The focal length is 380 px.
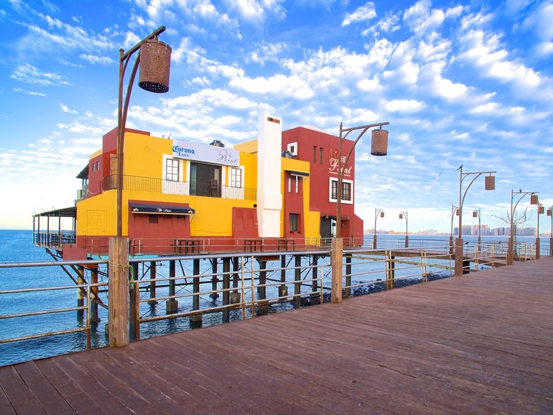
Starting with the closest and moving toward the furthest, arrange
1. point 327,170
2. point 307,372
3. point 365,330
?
1. point 307,372
2. point 365,330
3. point 327,170

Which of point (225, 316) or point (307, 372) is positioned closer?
point (307, 372)

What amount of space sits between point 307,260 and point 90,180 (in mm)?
17658

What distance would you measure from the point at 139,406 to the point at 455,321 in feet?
16.8

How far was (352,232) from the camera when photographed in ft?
108

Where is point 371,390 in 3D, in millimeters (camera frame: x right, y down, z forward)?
(892, 1698, 3441)

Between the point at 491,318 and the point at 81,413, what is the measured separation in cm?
637

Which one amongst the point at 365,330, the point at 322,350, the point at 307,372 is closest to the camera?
the point at 307,372

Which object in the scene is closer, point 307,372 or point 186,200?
point 307,372

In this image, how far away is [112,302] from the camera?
5010 mm

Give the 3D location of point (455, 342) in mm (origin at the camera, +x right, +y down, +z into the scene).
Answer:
(2460, 1858, 4959)

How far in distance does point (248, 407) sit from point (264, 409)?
140mm

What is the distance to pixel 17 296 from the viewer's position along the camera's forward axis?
33.0m

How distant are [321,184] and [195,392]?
2891cm

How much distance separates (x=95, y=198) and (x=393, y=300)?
65.0 ft

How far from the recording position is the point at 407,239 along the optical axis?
3468 cm

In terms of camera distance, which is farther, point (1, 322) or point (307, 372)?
point (1, 322)

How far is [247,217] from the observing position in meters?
26.8

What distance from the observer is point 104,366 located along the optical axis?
4.29 meters

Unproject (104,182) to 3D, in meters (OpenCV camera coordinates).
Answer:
(-10.76, -1.56, 25.15)

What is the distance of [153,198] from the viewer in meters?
23.3

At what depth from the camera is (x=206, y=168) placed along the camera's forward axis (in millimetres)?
26499

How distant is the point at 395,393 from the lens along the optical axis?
11.0 ft
